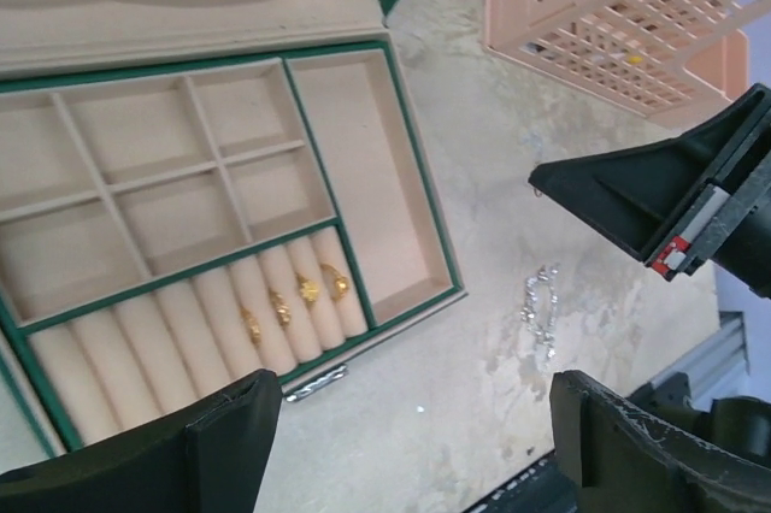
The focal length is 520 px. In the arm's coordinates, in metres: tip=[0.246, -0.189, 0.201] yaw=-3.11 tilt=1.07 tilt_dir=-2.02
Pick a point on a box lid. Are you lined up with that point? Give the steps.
Box lid: pixel (21, 36)
Going straight down, the gripper lands at: (250, 357)
Error right in the picture ≈ -0.092 m
Error up in the picture ≈ 0.122 m
Picture right, in the arm's axes = (cos(yaw), sin(yaw)) = (cos(-3.11), sin(-3.11)) = (-1.000, -0.032)
Picture up, in the arm's axes = (-sin(yaw), cos(yaw)) = (0.032, -1.000)
Move = error right × picture right + error up × picture up = -0.092 × (-1.000, -0.032) + 0.122 × (0.032, -1.000) = (0.096, -0.119) m
New position = tip + move = (0.246, -0.189) + (0.096, -0.119) = (0.342, -0.308) m
Distance to move = √(0.096² + (-0.119)²) = 0.153 m
Lined up (within 0.02 m)? 0.153 ≥ 0.02, so no
